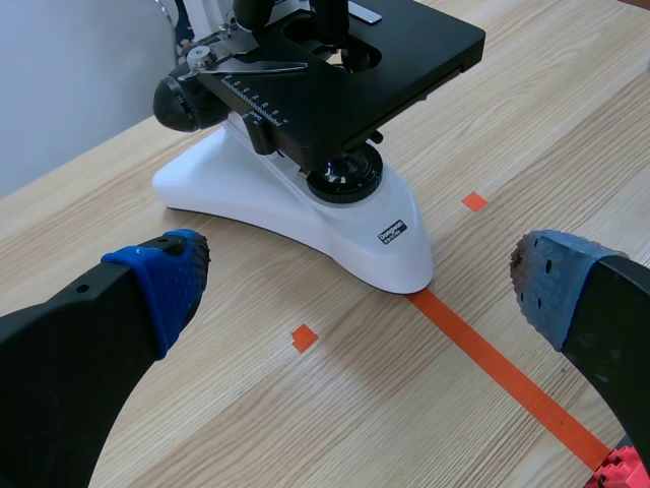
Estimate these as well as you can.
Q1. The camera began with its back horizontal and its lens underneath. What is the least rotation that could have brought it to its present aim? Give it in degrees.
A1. about 35 deg

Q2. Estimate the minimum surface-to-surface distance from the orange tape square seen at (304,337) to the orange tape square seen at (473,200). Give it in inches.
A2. about 7.7in

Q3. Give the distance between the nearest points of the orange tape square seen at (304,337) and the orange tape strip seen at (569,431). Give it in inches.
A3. about 3.4in

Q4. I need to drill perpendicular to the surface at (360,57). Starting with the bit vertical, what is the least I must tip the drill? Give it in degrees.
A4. about 86 deg

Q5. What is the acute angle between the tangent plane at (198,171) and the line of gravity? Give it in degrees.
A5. about 66 deg

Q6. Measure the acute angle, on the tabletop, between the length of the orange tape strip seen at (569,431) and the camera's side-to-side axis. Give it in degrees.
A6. about 51 deg

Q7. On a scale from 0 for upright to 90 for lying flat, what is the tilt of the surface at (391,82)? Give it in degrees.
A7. about 87 deg

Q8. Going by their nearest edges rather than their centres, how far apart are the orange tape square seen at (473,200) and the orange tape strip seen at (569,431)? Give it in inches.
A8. about 4.0in

